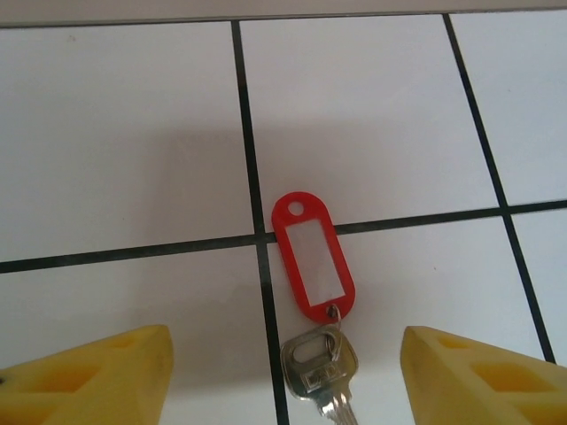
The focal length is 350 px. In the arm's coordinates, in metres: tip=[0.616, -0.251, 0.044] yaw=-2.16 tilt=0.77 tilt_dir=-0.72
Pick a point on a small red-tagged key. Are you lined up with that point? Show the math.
Small red-tagged key: at (299, 212)
Going straight down, the gripper lands at: (276, 338)
Gap right in the picture ≈ 0.008 m
Gap up in the picture ≈ 0.045 m
Picture right, in the arm's axes = (cos(yaw), sin(yaw)) = (cos(-2.16), sin(-2.16)) = (-0.556, -0.831)
Picture up, in the arm's axes = (-sin(yaw), cos(yaw)) = (0.831, -0.556)
Move = gap right * picture right + gap up * picture up = 0.008 * (-0.556, -0.831) + 0.045 * (0.831, -0.556) = (0.033, -0.032) m
Target = tip + move = (0.616, -0.251) + (0.033, -0.032) = (0.649, -0.283) m
Distance to move = sqrt(0.033^2 + (-0.032)^2) = 0.046 m
Lined up (within 0.02 m)? 0.046 >= 0.02, so no
